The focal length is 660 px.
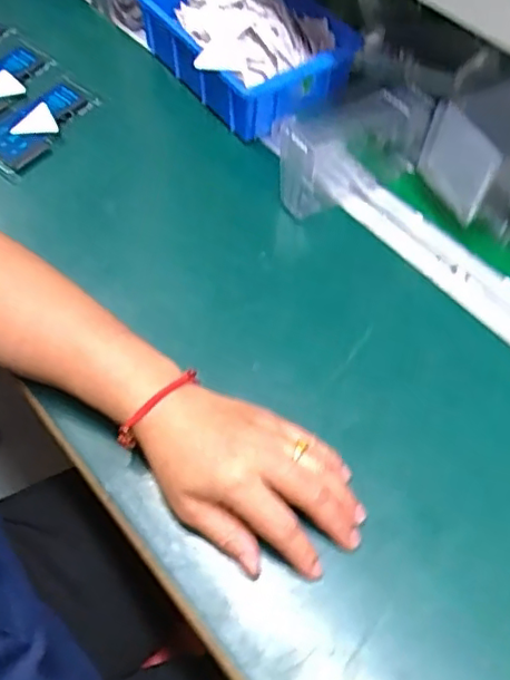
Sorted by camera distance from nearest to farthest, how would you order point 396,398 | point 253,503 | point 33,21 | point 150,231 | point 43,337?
point 253,503 < point 43,337 < point 396,398 < point 150,231 < point 33,21

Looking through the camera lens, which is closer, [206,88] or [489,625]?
[489,625]

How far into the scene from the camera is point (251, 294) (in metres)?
0.525

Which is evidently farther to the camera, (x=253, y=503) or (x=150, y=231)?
(x=150, y=231)

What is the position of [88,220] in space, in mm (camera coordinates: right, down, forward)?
(-145, -104, 568)

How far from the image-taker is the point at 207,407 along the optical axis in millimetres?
433

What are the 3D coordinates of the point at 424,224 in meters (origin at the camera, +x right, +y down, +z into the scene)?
(0.146, -0.099, 0.567)

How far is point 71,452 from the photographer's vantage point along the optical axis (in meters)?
0.458

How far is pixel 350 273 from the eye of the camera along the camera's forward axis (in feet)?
1.767

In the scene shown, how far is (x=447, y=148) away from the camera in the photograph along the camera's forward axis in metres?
0.529

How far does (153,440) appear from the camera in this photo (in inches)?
16.50

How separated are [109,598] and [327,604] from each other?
223mm

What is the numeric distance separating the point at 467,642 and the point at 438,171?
0.355m

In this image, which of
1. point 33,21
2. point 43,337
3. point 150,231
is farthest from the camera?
point 33,21

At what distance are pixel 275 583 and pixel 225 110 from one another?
0.407 metres

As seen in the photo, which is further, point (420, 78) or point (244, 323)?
point (420, 78)

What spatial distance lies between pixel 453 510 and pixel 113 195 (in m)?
0.384

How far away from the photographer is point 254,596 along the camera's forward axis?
1.360ft

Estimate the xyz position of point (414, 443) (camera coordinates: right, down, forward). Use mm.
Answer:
(111, 71, 463)

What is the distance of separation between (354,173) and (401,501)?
11.34 inches

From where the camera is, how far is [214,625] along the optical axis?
407mm

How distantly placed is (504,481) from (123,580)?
31.5 cm

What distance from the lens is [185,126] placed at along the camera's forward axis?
0.648 metres
